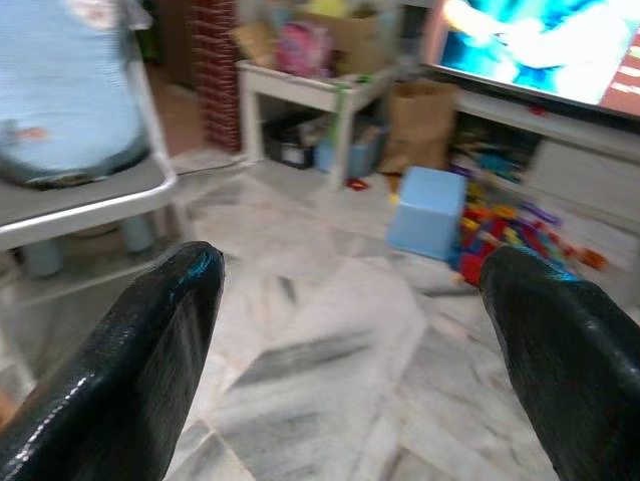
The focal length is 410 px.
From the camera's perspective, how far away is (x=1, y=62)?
775mm

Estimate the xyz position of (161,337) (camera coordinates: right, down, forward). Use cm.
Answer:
(-2.6, 1.6, 6.5)

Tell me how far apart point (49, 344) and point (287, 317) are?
58.3cm

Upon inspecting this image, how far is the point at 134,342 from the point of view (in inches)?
2.39

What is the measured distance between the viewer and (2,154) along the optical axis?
2.521ft

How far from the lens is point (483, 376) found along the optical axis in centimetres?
100.6

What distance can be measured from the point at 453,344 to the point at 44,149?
105.0cm

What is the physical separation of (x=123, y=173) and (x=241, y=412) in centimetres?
57.9

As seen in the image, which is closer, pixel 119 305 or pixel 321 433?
pixel 119 305

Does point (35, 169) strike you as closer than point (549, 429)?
No

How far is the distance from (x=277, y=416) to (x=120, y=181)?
23.82 inches

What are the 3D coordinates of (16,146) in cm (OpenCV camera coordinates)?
(-58.6, -18.2, 77.1)

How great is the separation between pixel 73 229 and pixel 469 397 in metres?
0.940

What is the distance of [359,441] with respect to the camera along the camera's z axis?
0.862 m

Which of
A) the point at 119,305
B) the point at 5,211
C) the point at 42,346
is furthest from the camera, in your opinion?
the point at 42,346

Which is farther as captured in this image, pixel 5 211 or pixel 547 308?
pixel 5 211

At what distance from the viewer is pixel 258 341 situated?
40.83 inches

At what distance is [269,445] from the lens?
0.841m

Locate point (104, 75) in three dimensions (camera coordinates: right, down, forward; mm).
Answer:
(-462, -353, 854)

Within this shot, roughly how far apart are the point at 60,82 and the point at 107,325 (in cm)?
96.1

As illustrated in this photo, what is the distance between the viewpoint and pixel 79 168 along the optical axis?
80.4cm

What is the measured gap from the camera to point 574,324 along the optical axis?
66mm

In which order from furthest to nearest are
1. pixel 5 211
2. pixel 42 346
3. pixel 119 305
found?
pixel 42 346
pixel 5 211
pixel 119 305
